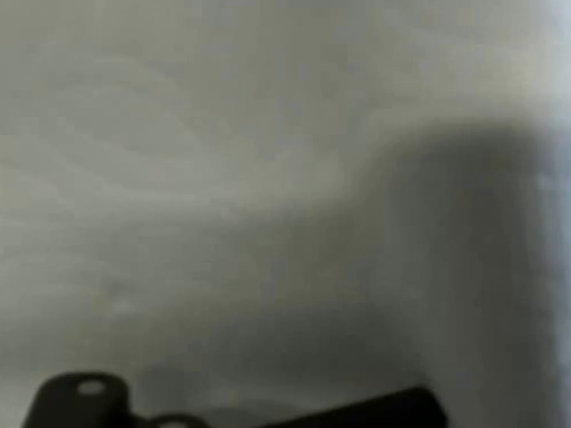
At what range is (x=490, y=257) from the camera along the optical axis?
0.406 ft

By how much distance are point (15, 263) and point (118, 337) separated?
0.022m

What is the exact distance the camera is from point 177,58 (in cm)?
14.1

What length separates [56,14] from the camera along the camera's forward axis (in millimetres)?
139

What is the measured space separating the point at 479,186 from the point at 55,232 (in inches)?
2.83

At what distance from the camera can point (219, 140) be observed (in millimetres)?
143

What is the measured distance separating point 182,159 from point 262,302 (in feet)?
0.094

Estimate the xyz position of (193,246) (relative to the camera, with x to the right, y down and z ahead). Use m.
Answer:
(-0.016, 0.006, 0.145)

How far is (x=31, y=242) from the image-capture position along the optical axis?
0.144 meters

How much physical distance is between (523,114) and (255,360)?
6.3cm

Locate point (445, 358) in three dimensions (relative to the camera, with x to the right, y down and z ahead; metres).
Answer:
(0.025, 0.023, 0.131)

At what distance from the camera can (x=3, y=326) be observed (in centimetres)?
14.9

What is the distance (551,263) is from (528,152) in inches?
0.65

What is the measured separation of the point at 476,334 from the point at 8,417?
0.092m

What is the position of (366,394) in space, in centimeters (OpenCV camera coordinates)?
(1.4, 3.2, 14.6)

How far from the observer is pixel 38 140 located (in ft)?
0.467

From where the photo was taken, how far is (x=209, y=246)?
14.5cm

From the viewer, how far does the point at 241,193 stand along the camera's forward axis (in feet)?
0.473
